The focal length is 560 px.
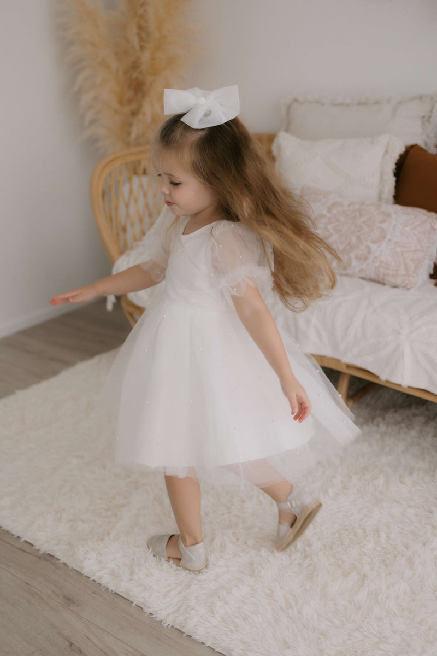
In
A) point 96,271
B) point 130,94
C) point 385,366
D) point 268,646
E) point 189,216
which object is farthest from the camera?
point 96,271

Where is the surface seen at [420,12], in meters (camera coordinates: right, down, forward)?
(0.67, -1.05, 1.87)

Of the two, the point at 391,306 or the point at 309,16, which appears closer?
the point at 391,306

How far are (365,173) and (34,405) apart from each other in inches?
51.4

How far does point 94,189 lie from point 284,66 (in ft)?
3.03

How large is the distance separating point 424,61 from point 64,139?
1524 millimetres

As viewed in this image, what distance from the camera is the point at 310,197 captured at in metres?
1.77

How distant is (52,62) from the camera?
2396 millimetres

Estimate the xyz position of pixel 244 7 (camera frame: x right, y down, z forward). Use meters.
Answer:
(0.10, -1.29, 2.26)

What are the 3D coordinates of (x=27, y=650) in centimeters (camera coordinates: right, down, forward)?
(-34, 58, 101)

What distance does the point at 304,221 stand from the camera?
113cm

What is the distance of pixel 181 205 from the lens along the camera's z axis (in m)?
1.05

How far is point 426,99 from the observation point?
187 centimetres

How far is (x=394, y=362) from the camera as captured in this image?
1389 millimetres

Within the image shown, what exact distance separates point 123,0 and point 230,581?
7.13 ft

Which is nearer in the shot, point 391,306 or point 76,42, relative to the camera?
point 391,306

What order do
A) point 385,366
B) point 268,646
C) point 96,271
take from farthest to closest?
point 96,271 → point 385,366 → point 268,646

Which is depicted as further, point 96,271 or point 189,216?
point 96,271

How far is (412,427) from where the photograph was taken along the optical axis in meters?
1.63

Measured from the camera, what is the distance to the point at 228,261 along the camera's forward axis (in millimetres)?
1021

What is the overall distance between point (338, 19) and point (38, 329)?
5.66ft

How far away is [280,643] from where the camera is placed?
3.27 feet

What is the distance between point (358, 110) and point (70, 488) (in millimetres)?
1564
